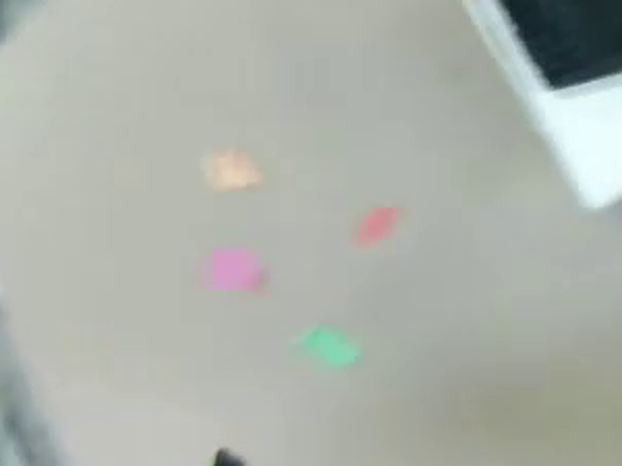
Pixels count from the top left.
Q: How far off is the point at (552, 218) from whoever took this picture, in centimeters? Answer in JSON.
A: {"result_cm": 29.0}
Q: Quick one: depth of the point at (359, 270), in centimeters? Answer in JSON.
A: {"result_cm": 33.2}
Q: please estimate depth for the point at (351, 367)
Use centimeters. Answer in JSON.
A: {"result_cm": 33.7}
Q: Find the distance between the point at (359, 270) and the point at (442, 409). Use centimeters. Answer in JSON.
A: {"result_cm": 7.1}
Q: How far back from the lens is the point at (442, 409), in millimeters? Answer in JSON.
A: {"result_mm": 317}
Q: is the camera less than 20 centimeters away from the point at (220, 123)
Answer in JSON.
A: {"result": false}
